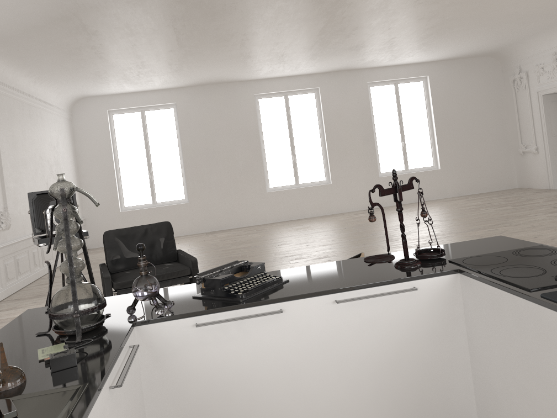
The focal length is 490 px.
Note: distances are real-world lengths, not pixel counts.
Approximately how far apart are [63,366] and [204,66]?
948 centimetres

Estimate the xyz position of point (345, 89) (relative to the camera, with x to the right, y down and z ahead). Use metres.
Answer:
(1.83, -3.24, 13.06)

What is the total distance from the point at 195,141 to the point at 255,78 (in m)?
2.26

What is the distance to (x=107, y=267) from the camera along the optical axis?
5.66 metres

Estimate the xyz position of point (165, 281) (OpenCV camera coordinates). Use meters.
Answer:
(-1.18, 0.76, 5.21)

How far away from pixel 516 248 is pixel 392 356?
2.91ft

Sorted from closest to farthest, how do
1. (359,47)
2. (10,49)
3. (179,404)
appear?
1. (179,404)
2. (10,49)
3. (359,47)

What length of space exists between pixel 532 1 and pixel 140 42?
693cm

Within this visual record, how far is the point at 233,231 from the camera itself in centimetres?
1222

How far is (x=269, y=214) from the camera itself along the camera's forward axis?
13013mm

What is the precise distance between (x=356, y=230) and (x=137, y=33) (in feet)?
17.9

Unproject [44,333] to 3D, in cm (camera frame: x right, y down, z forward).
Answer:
(-97, 51, 207)

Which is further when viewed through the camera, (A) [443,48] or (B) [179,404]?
(A) [443,48]

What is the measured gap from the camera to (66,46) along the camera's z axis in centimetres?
769

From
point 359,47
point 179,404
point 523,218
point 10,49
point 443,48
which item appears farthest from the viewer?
point 443,48

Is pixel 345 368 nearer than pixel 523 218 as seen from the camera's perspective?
Yes

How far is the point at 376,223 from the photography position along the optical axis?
10.4 m

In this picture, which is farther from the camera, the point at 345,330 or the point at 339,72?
the point at 339,72

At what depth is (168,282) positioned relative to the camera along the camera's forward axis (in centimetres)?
521

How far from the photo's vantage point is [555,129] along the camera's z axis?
12.3 metres

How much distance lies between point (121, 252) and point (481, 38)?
9.60 m

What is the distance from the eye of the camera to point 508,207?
33.5 feet

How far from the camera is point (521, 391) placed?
1926mm
